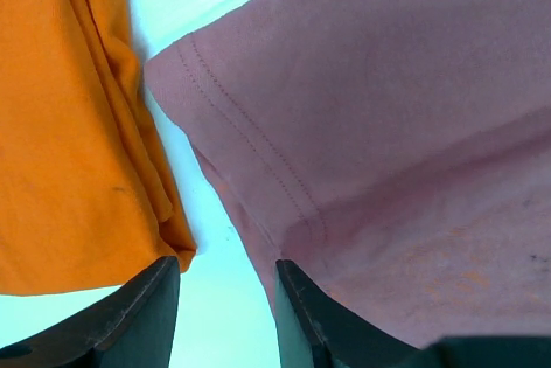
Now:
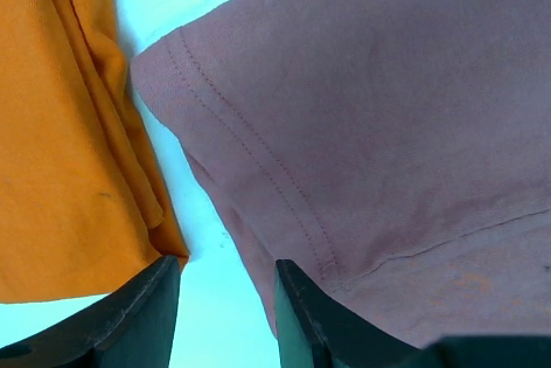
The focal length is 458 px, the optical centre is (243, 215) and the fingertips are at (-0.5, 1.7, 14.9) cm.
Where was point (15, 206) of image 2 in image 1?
[33, 201]
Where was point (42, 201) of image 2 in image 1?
[59, 196]
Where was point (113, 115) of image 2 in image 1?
[127, 114]
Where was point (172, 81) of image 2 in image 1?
[183, 82]
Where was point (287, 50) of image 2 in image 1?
[290, 54]
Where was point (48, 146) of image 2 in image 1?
[66, 144]
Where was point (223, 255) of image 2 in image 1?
[229, 247]
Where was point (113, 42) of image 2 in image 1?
[128, 47]
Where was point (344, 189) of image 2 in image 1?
[343, 183]
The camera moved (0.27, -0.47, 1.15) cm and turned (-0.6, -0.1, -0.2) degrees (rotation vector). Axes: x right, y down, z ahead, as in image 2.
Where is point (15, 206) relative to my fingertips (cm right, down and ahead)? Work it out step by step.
Match in image 1: (33, 201)
Lens distortion: small
With the camera's turn undone = (33, 201) rotated by (0.6, 0.1, 0.2) degrees = (34, 195)
Disparity in x = 34 - 15 = 19 px
Pixels from centre = 34 - 243 = -209 px
Depth = (focal length * move right - pixels from centre * move ahead) / disparity = (458 * 0.27 - (-209) * 1.15) / 19 = (123.66 - (-240.35)) / 19 = 364.01 / 19 = 19.2 cm
Right of the camera = (x - centre x) * depth / focal length = (15 - 243) * 19.2 / 458 = -9.6 cm
Down from the camera = (y - centre y) * depth / focal length = (206 - 215) * 19.2 / 458 = -0.4 cm
Offset = (right, down, depth) - fingertips = (-9.6, -0.4, 19.2) - (-0.5, 1.7, 14.9) = (-9.1, -2.1, 4.3) cm
If I closed now, would that point be between the fingertips? no
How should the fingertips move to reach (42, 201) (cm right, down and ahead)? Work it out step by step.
Match in image 1: (59, 196)
Lens distortion: small
With the camera's turn undone = (59, 196) rotated by (0.6, 0.1, 0.2) degrees = (60, 191)
Disparity in x = 60 - 42 = 18 px
Pixels from centre = 60 - 243 = -183 px
Depth = (focal length * move right - pixels from centre * move ahead) / disparity = (458 * 0.27 - (-183) * 1.15) / 18 = (123.66 - (-210.45)) / 18 = 334.11 / 18 = 18.6 cm
Right of the camera = (x - centre x) * depth / focal length = (42 - 243) * 18.6 / 458 = -8.2 cm
Down from the camera = (y - centre y) * depth / focal length = (201 - 215) * 18.6 / 458 = -0.6 cm
Offset = (right, down, depth) - fingertips = (-8.2, -0.6, 18.6) - (-0.5, 1.7, 14.9) = (-7.7, -2.3, 3.7) cm
If I closed now, would that point be between the fingertips? no
